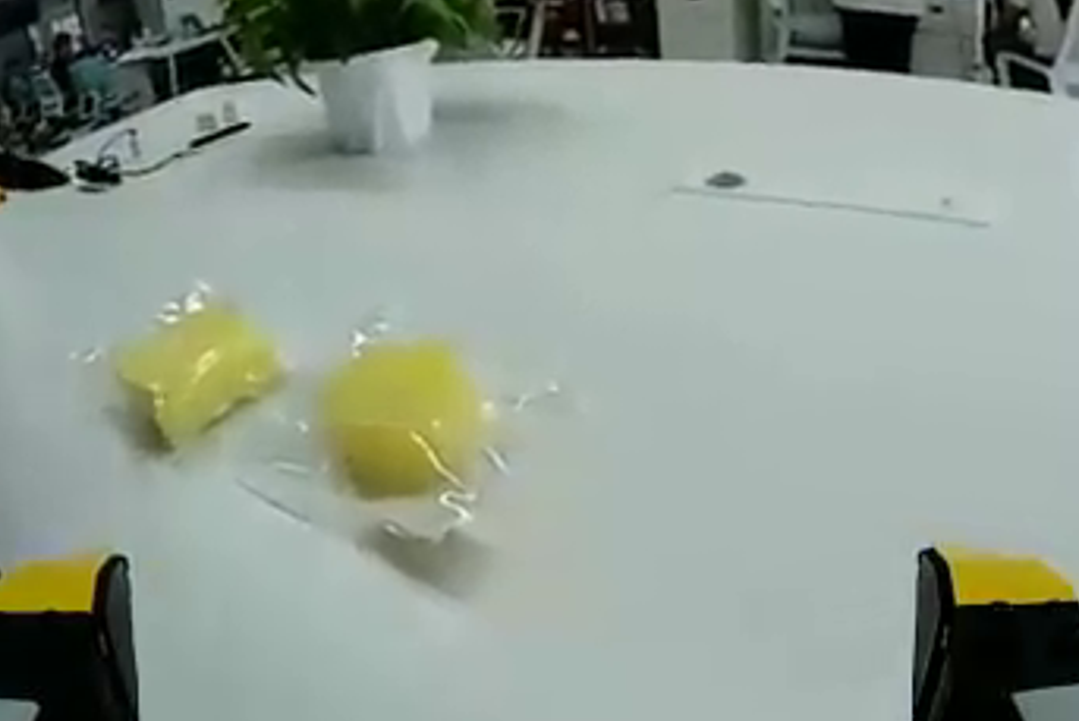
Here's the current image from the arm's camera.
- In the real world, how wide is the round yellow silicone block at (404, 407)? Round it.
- 8 cm
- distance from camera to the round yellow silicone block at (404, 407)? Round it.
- 30 cm
